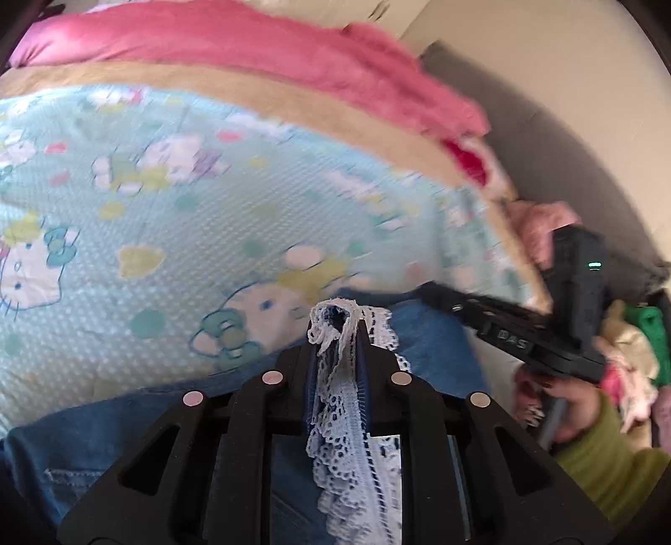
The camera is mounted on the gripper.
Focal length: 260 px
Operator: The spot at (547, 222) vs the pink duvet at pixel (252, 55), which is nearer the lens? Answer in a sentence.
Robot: It looks like the pink duvet at pixel (252, 55) is nearer.
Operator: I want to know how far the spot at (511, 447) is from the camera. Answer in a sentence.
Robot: It's roughly 4.2 cm from the lens.
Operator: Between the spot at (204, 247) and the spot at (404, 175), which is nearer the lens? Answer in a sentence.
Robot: It's the spot at (204, 247).
